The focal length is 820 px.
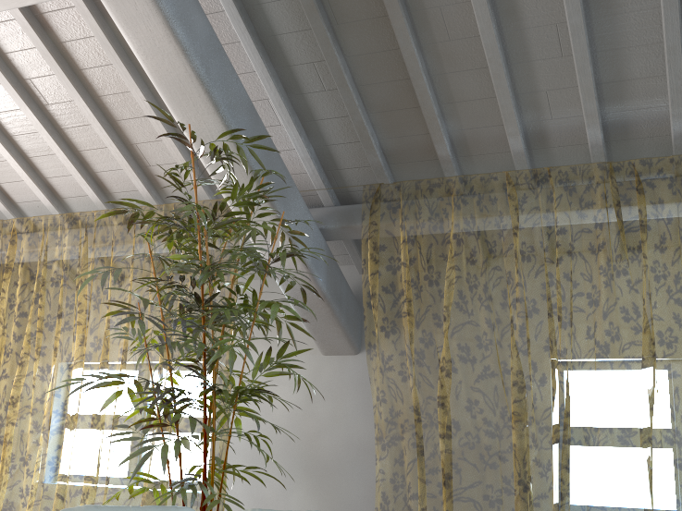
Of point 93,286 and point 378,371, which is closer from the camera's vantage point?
point 378,371

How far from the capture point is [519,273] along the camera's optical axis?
10.8 metres

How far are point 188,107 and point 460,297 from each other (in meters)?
7.54

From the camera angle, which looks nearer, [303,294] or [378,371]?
[303,294]

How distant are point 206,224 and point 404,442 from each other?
7000 millimetres

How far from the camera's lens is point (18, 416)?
14238 millimetres

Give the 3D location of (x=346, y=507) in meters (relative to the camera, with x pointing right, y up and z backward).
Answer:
(0.04, -1.67, -5.48)

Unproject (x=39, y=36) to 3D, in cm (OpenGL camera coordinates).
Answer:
(-174, 127, -473)

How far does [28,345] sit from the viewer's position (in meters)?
21.5

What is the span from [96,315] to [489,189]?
720 cm

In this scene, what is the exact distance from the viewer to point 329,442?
5.63 metres

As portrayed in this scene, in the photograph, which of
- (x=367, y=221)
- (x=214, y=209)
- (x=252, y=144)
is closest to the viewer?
(x=214, y=209)

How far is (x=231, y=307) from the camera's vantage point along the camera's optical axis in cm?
375

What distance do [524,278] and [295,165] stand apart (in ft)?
20.2

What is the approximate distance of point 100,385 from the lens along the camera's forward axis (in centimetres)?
361

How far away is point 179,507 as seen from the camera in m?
2.69

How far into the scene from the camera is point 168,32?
12.6ft

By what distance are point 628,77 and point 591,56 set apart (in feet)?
0.76

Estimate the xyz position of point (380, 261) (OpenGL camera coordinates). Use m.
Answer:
(0.59, -0.09, -12.09)

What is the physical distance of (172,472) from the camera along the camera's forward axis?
41.2ft

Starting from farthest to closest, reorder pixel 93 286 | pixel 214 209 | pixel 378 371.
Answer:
pixel 93 286, pixel 378 371, pixel 214 209

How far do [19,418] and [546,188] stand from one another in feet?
31.7
